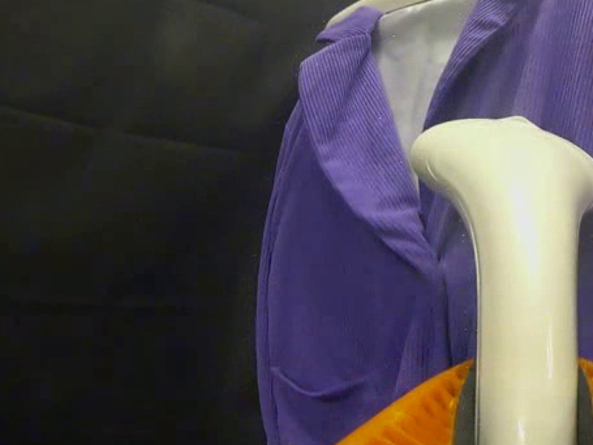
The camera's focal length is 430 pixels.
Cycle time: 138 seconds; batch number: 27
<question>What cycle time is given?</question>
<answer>The cycle time is 138 seconds.</answer>
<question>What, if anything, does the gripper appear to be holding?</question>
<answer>A smooth white handheld device</answer>
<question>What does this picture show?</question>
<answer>A smooth white handheld device, which looks like a garment steamer, is in front of a purple ribbed jacket on a hanger, with a black backdrop behind.</answer>
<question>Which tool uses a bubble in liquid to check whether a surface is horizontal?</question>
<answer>A spirit level</answer>
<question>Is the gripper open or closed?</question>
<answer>Partly closed, around an object</answer>
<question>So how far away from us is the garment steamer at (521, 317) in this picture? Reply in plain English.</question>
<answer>The picture puts the garment steamer at (521, 317) at a depth of 0.110 metres.</answer>
